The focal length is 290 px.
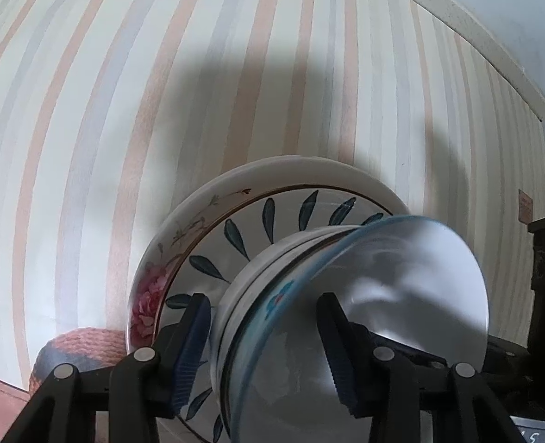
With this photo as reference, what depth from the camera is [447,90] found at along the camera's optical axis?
0.247 m

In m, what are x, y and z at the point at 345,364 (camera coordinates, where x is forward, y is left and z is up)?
(0.082, -0.024, -0.046)

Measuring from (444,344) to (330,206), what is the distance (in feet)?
0.315

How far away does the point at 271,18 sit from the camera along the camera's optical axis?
182 mm

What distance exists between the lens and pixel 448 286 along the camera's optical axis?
0.345 ft

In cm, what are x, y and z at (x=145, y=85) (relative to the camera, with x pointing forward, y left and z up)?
(15.5, 8.1, 8.8)

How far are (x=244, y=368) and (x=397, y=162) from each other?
202 mm

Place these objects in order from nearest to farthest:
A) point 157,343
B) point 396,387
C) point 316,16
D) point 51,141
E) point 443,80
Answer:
point 396,387, point 157,343, point 51,141, point 316,16, point 443,80

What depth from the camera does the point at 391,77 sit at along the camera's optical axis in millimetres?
217

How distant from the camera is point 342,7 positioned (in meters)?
0.205

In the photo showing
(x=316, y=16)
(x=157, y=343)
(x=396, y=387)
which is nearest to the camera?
(x=396, y=387)

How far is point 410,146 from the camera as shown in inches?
8.66

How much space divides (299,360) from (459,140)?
0.269 m

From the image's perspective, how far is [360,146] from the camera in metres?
0.202

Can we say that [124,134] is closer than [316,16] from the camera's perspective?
Yes

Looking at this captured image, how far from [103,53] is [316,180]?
0.166 m

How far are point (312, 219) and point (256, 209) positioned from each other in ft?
0.110

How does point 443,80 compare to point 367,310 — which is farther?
point 443,80

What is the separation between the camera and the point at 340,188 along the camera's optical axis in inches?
5.99

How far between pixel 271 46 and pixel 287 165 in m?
0.109

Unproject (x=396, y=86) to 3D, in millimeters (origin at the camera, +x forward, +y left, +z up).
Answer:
(219, -112, 121)

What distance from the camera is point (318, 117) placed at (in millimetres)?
192

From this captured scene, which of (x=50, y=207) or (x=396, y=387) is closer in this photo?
(x=396, y=387)
